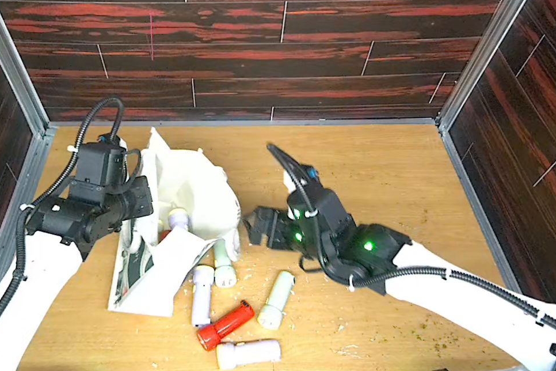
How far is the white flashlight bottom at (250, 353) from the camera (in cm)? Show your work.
Endpoints: (218, 356), (282, 350)
Real span ≈ 12.3 cm
Span in the image = √((282 - 218)² + (356 - 350)²) = 64 px
Focal length ≈ 420 px
Distance = focal length · real span / span in the image = 420 · 12.3 / 64 = 80.7 cm
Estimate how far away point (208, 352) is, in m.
0.816
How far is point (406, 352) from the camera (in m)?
0.840
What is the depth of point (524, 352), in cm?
44.1
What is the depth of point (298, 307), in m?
0.887
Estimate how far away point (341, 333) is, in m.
0.857
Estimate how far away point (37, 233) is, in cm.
50.6
